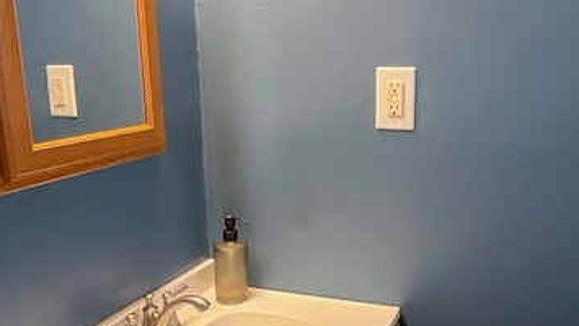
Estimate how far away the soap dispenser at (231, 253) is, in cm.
131.3
